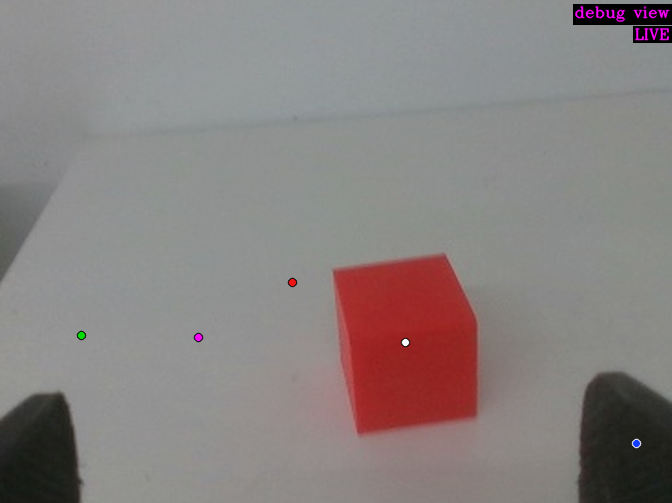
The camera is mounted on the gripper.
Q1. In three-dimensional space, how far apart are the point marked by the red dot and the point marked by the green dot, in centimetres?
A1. 11.5 cm

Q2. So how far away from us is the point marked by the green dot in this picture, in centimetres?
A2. 43.3 cm

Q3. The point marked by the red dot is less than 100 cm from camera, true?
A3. yes

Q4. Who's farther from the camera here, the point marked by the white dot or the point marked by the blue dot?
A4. the point marked by the white dot

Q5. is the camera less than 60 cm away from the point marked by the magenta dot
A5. yes

